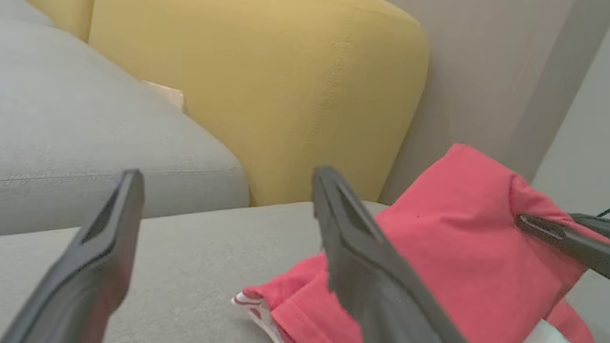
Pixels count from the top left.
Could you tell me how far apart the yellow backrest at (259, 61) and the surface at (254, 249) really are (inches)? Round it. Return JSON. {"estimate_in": 19}
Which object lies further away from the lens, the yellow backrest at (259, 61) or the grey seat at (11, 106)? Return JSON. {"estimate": "yellow backrest"}
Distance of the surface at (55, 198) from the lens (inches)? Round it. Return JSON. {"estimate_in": 21}
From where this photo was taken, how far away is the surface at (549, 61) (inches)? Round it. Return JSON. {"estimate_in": 32}
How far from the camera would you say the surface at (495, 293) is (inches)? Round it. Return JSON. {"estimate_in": 12}
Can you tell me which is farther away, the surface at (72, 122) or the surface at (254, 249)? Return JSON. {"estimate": "surface at (72, 122)"}
